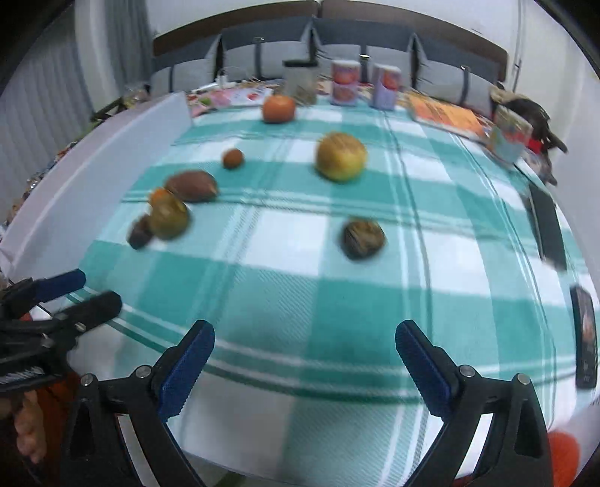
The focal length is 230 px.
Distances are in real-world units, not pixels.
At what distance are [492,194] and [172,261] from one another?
453 millimetres

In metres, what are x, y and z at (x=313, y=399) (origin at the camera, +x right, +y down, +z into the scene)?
(0.007, 0.098, 0.139)

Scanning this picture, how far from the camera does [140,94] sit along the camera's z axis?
0.966 m

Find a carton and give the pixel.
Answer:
(511, 135)

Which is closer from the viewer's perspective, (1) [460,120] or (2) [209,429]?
(2) [209,429]

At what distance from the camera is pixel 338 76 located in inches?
15.81

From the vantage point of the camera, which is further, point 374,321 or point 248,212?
point 248,212

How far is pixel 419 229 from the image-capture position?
226mm

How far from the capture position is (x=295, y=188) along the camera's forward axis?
269 millimetres

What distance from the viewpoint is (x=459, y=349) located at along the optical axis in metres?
0.150

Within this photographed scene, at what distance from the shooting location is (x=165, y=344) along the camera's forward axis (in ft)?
0.526

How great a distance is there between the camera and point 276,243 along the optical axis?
22.0 cm

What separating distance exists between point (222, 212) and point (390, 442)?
0.272 meters

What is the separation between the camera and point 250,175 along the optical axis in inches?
11.40

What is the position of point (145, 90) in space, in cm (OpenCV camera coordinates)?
(-112.4, -119.0, 101.6)

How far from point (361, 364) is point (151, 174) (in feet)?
1.374

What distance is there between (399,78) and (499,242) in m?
0.440

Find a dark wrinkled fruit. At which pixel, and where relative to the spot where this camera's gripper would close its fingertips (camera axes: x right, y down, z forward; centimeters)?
[362, 233], offset (5.0, -5.7, 6.6)

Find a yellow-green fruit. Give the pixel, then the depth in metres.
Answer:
(340, 156), 0.240 metres

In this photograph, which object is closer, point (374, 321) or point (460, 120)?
point (374, 321)
